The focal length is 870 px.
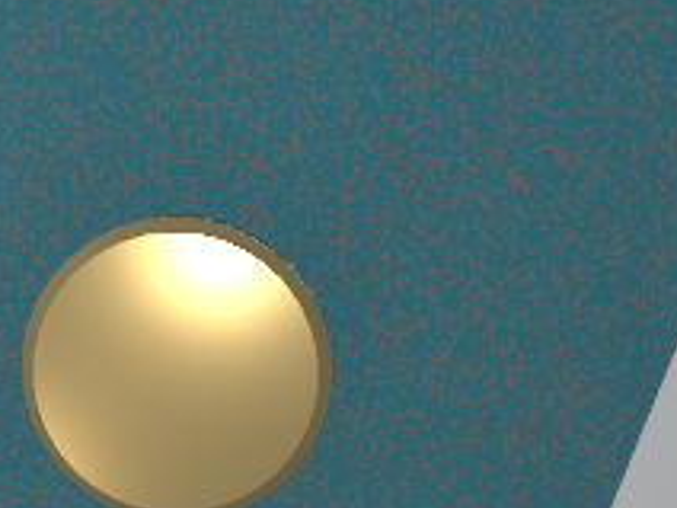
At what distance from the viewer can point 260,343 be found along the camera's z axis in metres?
0.231

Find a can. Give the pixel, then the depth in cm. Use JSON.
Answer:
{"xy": [177, 369], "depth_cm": 22.8}

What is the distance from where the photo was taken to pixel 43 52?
0.832 feet

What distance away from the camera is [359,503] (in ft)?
0.895

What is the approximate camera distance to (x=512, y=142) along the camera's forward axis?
27.2 centimetres

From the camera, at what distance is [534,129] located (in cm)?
27.3

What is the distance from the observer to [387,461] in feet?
0.896
